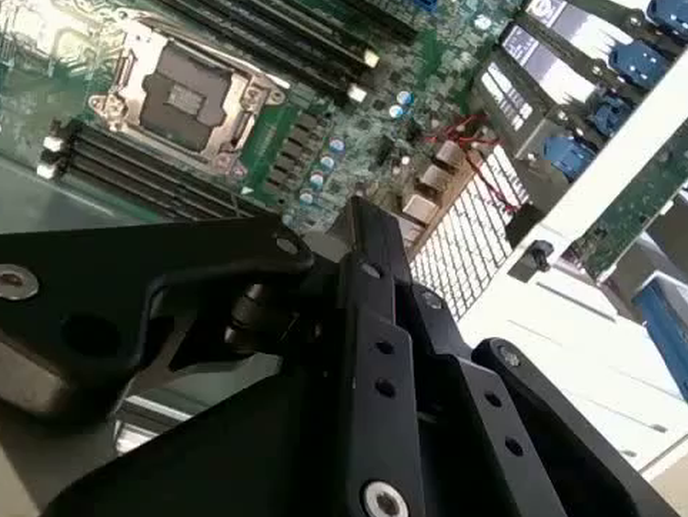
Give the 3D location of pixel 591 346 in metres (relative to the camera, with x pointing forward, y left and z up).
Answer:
(0.466, -0.205, -0.072)

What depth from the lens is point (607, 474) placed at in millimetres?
91

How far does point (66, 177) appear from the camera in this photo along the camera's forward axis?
1.186 feet

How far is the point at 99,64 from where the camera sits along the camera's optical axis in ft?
1.063

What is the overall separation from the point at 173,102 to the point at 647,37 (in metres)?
0.251

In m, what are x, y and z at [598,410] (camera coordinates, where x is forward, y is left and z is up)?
(0.508, -0.229, -0.137)

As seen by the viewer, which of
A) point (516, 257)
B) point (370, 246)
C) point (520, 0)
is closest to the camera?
point (370, 246)

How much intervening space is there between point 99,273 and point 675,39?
0.204 meters

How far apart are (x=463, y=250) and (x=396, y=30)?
0.418 feet

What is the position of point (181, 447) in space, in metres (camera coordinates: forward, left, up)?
(0.066, 0.019, -0.022)

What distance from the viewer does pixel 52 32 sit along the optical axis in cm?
31.4

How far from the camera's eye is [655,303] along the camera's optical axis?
37.0 cm

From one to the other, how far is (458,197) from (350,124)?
80mm

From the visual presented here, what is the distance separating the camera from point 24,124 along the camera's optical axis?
1.130 feet

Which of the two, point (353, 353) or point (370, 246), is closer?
point (353, 353)

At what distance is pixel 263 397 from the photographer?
80 millimetres

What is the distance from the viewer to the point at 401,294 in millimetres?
124

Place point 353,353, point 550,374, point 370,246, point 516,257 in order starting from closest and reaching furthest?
point 353,353 → point 370,246 → point 516,257 → point 550,374

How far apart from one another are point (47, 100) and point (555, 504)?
35.6cm

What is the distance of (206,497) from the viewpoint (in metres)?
0.062

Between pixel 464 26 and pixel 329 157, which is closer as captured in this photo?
pixel 464 26

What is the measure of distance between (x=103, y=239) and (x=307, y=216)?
0.294 metres

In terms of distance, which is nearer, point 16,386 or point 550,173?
point 16,386
